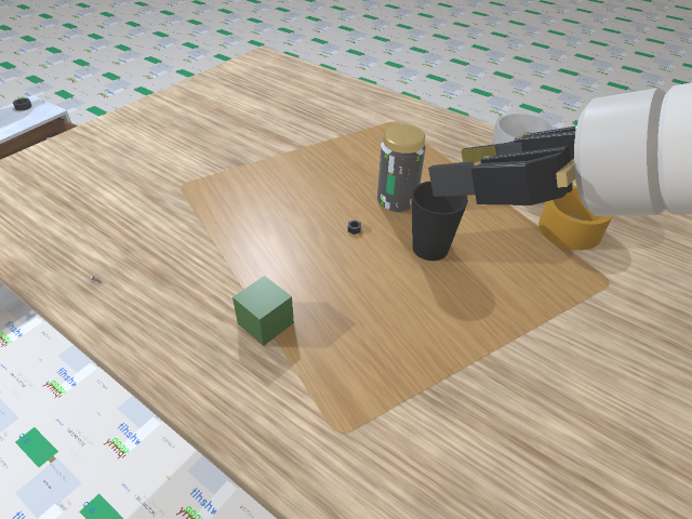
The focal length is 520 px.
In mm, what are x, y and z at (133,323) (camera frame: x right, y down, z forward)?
(-259, 79, 632)

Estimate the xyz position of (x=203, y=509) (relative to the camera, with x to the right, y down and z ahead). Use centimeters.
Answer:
(-32.2, 56.7, 117.2)

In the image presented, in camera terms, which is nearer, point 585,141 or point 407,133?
point 585,141

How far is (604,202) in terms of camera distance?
12.20 inches

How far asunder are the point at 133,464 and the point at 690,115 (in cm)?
132.2

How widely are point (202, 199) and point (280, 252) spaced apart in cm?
17.9

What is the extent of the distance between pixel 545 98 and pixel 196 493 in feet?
8.004

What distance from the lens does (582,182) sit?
0.308 meters

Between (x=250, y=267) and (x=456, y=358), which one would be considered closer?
(x=456, y=358)

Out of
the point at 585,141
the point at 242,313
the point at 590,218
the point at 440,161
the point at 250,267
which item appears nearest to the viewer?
the point at 585,141

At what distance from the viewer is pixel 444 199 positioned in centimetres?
71.5

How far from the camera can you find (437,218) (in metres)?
0.659

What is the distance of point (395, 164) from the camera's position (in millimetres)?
738

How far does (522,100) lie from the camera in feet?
8.725

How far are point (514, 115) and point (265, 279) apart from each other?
0.513 meters

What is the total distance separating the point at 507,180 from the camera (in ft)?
1.047

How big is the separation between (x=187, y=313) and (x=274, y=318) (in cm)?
12.4

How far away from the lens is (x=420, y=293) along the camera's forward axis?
67.8cm

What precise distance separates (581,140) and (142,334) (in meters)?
0.522

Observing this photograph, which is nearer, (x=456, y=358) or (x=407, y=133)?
(x=456, y=358)

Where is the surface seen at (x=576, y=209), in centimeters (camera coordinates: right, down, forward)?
(35.4, -7.7, 79.4)

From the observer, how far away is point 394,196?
775 millimetres

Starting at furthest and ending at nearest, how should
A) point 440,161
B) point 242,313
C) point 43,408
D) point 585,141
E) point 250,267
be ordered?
point 43,408 → point 440,161 → point 250,267 → point 242,313 → point 585,141
